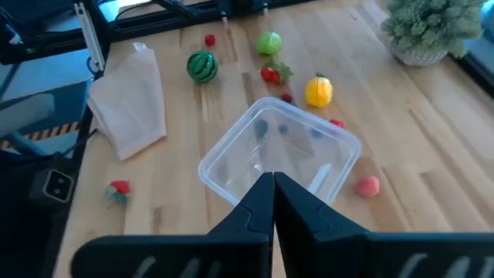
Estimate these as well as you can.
> Work out whether the green toy ball located at (201, 62) or the small round red toy tomato located at (210, 39) is the more distant one.
small round red toy tomato
> 0.1 metres of clearance, enough for the green toy ball located at (201, 62)? Return a boolean.
true
> distance from camera to the red berry located at (120, 184)? Use metres. Just the number.
0.391
